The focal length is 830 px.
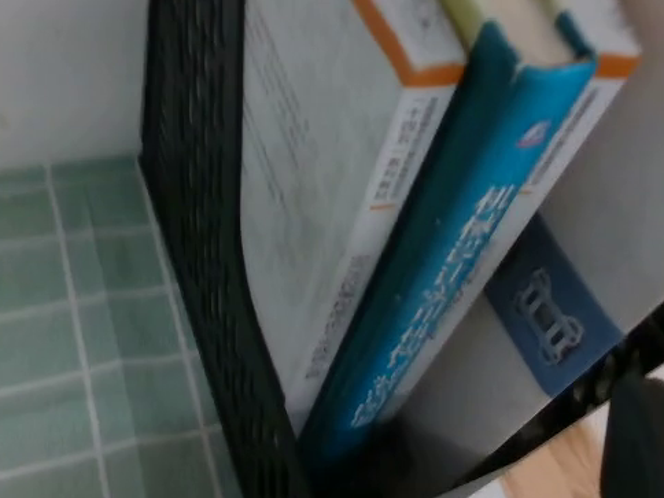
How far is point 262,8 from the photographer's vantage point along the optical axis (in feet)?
0.83

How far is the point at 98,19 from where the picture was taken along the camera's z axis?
1.309 ft

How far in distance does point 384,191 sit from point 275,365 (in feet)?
0.47

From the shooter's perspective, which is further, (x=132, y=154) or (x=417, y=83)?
(x=132, y=154)

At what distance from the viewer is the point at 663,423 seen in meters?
0.10

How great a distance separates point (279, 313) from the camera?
29.5 centimetres

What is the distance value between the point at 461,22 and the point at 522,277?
0.10 m

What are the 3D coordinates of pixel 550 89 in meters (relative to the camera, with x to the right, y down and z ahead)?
(0.042, -0.031, 0.160)

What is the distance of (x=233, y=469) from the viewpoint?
41.1 centimetres

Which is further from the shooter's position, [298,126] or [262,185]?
[262,185]

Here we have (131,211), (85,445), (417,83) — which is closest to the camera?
(417,83)

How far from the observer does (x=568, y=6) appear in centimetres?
17.1

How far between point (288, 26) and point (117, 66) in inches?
8.75

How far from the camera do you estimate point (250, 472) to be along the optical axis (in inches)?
14.59

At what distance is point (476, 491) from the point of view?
290 millimetres

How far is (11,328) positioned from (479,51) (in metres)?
0.34

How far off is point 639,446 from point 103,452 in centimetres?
35.0

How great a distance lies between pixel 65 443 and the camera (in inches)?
15.97

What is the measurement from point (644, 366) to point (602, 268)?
155 millimetres

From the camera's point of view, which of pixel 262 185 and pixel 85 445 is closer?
pixel 262 185

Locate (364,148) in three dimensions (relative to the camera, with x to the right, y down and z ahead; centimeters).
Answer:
(0.7, -2.3, 19.0)

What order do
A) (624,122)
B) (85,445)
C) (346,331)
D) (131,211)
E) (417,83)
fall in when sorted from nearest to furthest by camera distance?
1. (417,83)
2. (624,122)
3. (346,331)
4. (85,445)
5. (131,211)

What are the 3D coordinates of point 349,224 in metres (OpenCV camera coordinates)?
(0.004, -0.006, 0.207)
